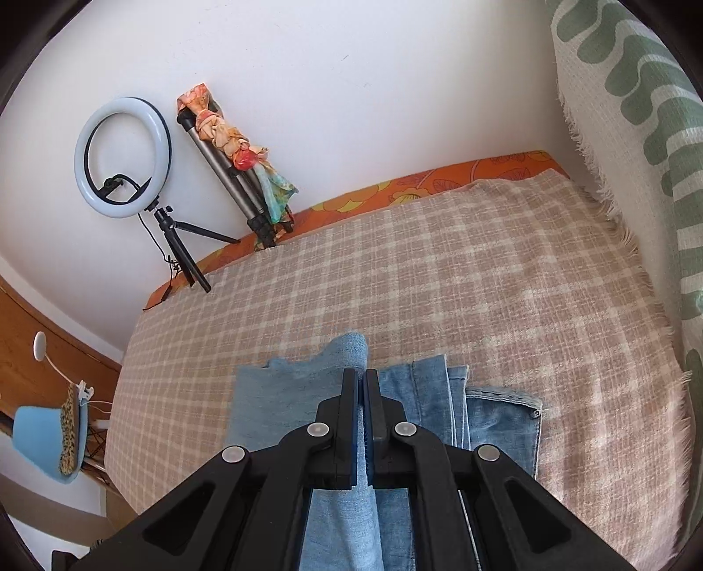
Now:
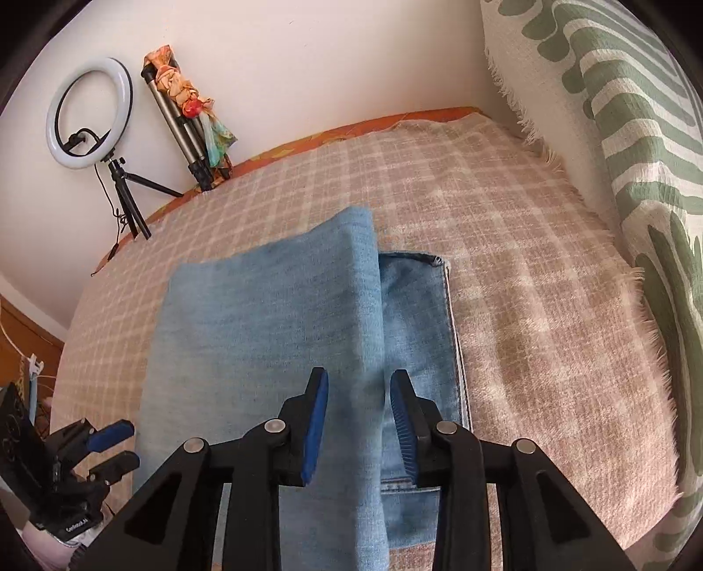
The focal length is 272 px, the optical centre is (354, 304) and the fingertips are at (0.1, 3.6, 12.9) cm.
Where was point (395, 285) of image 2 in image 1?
[495, 427]
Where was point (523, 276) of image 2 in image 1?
[595, 394]
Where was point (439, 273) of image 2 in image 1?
[535, 426]
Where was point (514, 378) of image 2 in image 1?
[572, 486]
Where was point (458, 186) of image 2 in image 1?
[546, 282]
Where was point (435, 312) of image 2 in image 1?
[525, 452]
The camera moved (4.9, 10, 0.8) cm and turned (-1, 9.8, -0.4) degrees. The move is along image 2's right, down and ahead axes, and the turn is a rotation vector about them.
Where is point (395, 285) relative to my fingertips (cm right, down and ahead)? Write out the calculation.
Same point in image 1: (495, 427)
Lens distortion: too large to triangulate
Depth by eye ~ 17.3 cm
Right of the camera = (x - centre x) * depth / focal length = (395 - 354) * 17.3 / 272 = 2.6 cm
Down from the camera = (y - centre y) * depth / focal length = (285 - 304) * 17.3 / 272 = -1.2 cm
Offset = (right, down, depth) - fingertips = (2.6, -1.2, 17.3) - (0.1, 3.6, 12.9) = (2.5, -4.8, 4.4) cm
Would closing now pinch that exact spot? no
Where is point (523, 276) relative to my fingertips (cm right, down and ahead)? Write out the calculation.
Same point in image 1: (595, 394)
Lens distortion: too large to triangulate
Depth by eye ~ 18.6 cm
Right of the camera ~ 13.5 cm
Down from the camera ~ -2.2 cm
Offset = (right, down, depth) - fingertips = (13.5, -2.2, 18.6) - (0.1, 3.6, 12.9) = (13.4, -5.8, 5.7) cm
Would closing now pinch that exact spot? no
